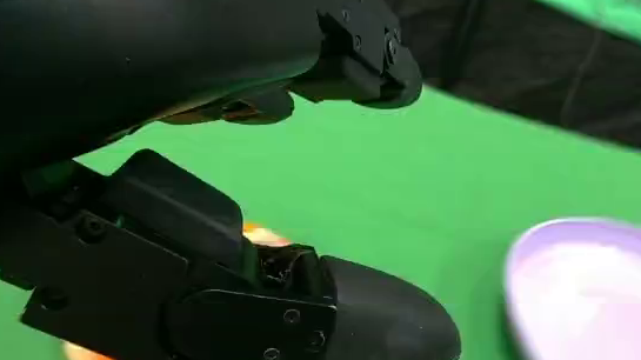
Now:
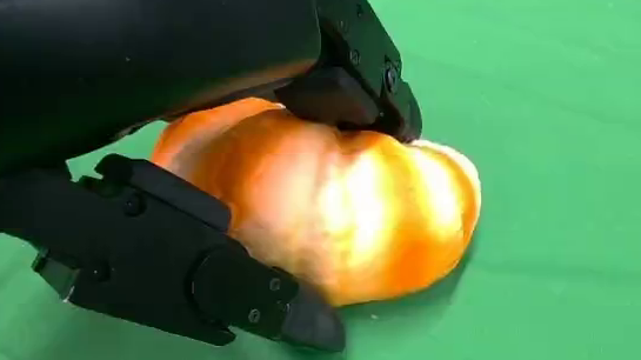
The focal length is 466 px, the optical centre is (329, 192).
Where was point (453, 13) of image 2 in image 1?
[308, 140]
